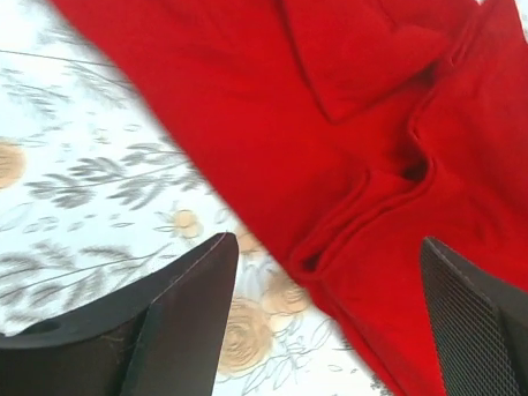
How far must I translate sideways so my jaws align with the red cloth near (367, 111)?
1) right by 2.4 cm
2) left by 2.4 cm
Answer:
1
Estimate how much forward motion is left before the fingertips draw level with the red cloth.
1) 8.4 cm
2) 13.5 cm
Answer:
2
